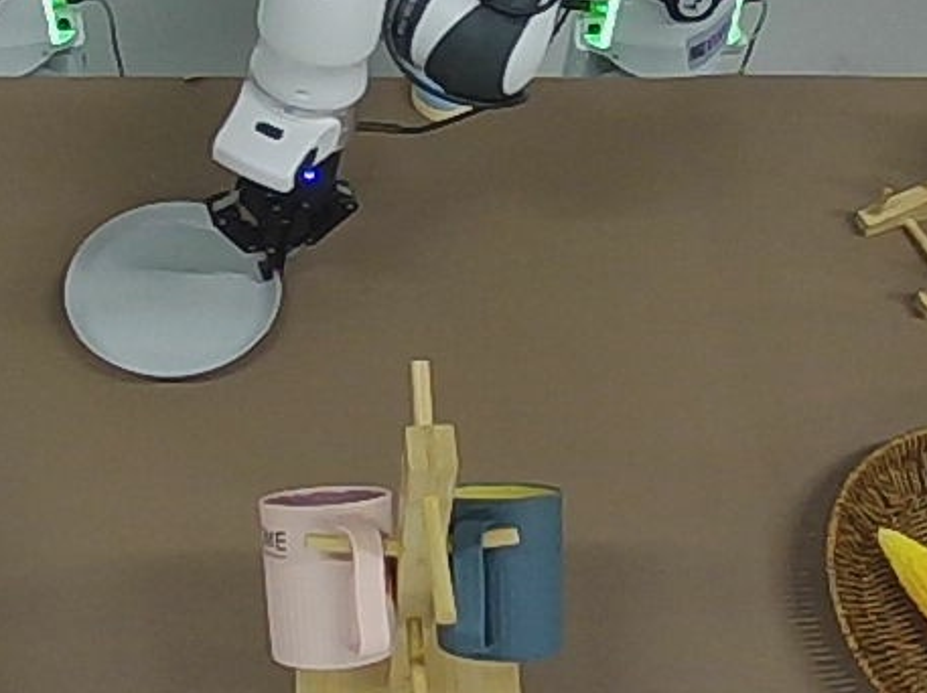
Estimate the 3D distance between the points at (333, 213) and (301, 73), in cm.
19.2
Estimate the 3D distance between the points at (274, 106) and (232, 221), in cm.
14.0
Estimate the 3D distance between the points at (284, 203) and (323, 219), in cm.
4.7
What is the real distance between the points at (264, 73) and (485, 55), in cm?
16.1
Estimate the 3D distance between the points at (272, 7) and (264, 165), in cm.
11.2
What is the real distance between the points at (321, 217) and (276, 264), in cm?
6.1
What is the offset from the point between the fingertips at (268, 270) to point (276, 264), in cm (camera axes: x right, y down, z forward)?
0.8, -0.5, -2.0
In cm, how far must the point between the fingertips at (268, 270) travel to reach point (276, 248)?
3.6
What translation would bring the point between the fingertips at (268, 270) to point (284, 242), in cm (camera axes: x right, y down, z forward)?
1.7, -2.3, -4.5
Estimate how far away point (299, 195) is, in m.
0.981
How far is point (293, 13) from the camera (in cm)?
84.7
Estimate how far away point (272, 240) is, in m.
1.056
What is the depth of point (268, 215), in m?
1.019
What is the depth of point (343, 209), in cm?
105.3
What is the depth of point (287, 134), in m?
0.907
